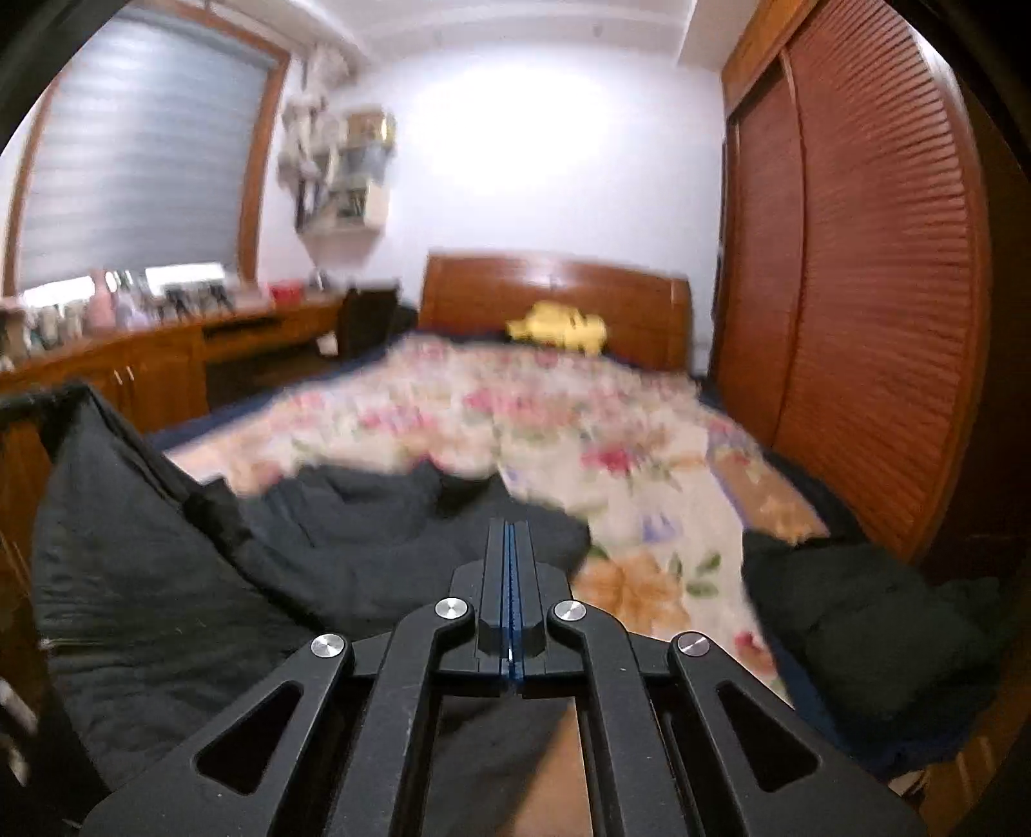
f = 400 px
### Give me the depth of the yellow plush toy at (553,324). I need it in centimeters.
The camera is 186.5 centimeters from the yellow plush toy at (553,324).

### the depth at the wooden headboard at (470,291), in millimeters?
Estimated at 2105 millimeters.

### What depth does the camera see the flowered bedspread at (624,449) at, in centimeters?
90.4 centimeters from the camera.

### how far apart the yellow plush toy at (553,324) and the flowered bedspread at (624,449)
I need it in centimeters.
About 110.7 centimeters apart.

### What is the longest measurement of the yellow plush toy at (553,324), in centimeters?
I'd guess 40.8 centimeters.

